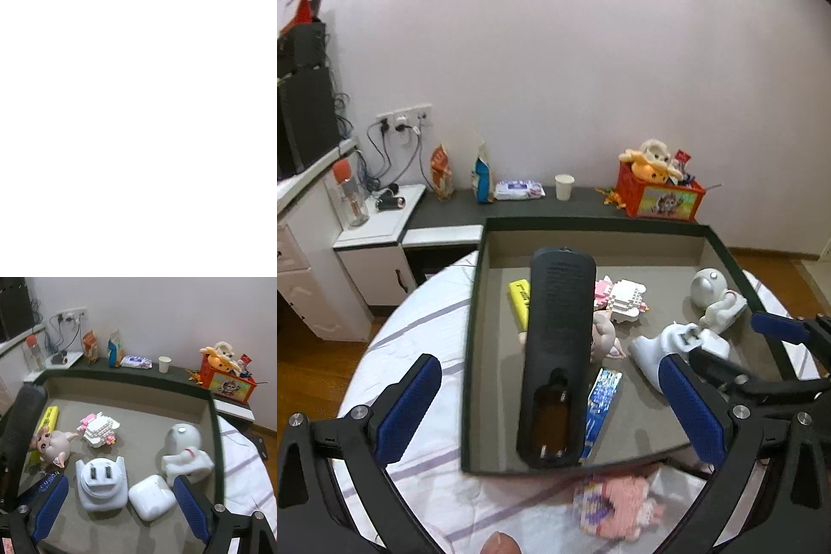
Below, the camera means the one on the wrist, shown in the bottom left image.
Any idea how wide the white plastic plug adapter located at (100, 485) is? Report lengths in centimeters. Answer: 4.9
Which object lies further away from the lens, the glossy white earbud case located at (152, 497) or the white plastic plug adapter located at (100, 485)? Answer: glossy white earbud case
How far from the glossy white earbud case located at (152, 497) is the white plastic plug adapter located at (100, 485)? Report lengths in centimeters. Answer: 5.6
